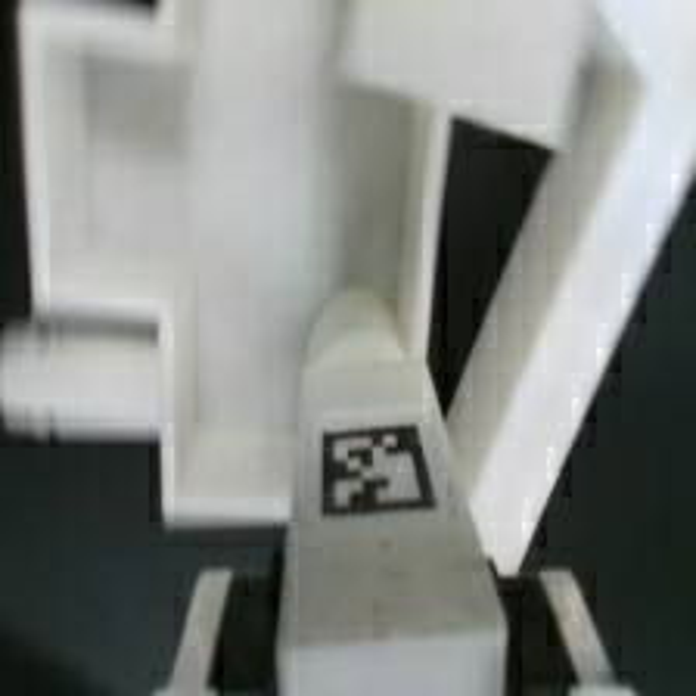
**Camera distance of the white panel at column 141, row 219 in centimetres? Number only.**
14.8

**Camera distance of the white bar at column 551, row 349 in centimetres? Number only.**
13.5

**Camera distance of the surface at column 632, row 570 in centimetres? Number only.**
18.6

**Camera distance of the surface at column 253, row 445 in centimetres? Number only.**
16.3

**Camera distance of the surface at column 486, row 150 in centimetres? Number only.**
15.3

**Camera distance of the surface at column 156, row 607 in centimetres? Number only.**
17.1

